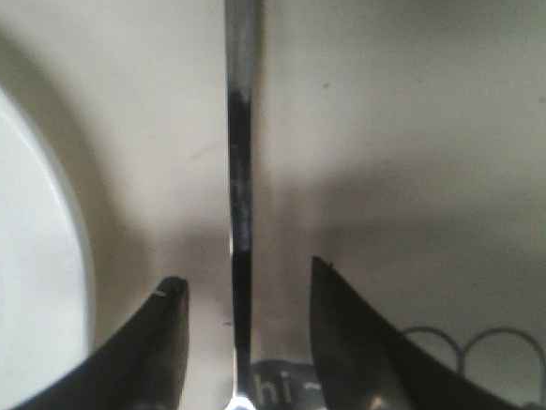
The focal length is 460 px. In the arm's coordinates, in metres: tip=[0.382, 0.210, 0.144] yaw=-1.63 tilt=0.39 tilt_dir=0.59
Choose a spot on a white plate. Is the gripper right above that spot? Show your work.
White plate: pixel (17, 263)
Spot straight below the gripper: (273, 283)
Error right in the picture: about -0.083 m
Error up in the picture: about 0.006 m
Picture right, in the arm's axes = (cos(yaw), sin(yaw)) = (cos(-1.63), sin(-1.63)) = (-0.059, -0.998)
Picture up, in the arm's axes = (-sin(yaw), cos(yaw)) = (0.998, -0.059)
Move = error right * picture right + error up * picture up = -0.083 * (-0.059, -0.998) + 0.006 * (0.998, -0.059) = (0.011, 0.082) m
Target = tip + move = (0.382, 0.210) + (0.011, 0.082) = (0.393, 0.292) m
Distance to move = sqrt(0.011^2 + 0.082^2) = 0.083 m
Lined up (within 0.02 m)? 0.083 >= 0.02, so no
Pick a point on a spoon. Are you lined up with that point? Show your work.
Spoon: pixel (244, 56)
Spot straight below the gripper: (273, 283)
Error right in the picture: about -0.007 m
Error up in the picture: about 0.068 m
Picture right, in the arm's axes = (cos(yaw), sin(yaw)) = (cos(-1.63), sin(-1.63)) = (-0.059, -0.998)
Picture up, in the arm's axes = (-sin(yaw), cos(yaw)) = (0.998, -0.059)
Move = error right * picture right + error up * picture up = -0.007 * (-0.059, -0.998) + 0.068 * (0.998, -0.059) = (0.068, 0.003) m
Target = tip + move = (0.382, 0.210) + (0.068, 0.003) = (0.450, 0.213) m
Distance to move = sqrt(0.068^2 + 0.003^2) = 0.068 m
Lined up (within 0.02 m)? 0.068 >= 0.02, so no
